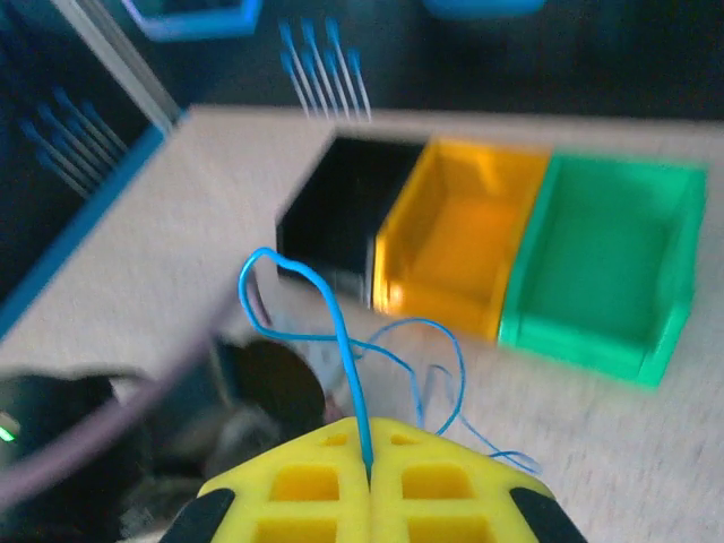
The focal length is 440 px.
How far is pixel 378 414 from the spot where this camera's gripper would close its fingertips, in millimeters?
324

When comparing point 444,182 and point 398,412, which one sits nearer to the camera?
point 398,412

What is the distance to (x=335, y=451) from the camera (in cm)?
7.4

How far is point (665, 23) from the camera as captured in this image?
408 mm

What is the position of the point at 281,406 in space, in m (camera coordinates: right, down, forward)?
(-0.039, 0.062, 0.211)

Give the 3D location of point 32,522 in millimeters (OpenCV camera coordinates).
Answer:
(-127, 94, 168)

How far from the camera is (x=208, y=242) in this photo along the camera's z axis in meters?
0.596

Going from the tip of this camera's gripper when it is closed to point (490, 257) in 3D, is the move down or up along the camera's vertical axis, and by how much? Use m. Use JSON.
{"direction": "up", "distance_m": 0.054}

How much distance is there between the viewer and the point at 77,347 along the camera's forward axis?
56.1cm

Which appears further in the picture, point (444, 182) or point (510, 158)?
point (444, 182)

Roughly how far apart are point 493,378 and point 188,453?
0.919 feet

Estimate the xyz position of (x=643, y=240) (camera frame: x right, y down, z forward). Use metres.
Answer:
(0.265, -0.034, 0.416)

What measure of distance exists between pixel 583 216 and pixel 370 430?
437mm

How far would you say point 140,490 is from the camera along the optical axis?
7.26 inches

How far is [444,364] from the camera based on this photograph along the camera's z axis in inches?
16.16

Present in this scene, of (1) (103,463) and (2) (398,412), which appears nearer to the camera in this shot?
(1) (103,463)

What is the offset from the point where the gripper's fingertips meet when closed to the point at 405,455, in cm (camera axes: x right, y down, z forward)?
(0.5, -0.5, -2.1)

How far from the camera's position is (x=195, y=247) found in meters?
0.599

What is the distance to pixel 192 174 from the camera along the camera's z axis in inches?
27.25

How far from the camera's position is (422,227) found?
18.44 inches

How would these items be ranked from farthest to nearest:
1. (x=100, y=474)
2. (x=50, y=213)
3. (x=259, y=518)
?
(x=50, y=213) → (x=100, y=474) → (x=259, y=518)

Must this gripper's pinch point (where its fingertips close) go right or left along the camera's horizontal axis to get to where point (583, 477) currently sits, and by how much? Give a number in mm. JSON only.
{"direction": "right", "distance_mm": 164}

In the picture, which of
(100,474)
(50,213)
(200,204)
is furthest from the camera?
(50,213)

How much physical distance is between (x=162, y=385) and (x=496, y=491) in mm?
179

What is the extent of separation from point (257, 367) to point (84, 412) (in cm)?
8.8

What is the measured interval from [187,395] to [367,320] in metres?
0.283

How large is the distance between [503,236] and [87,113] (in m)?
0.701
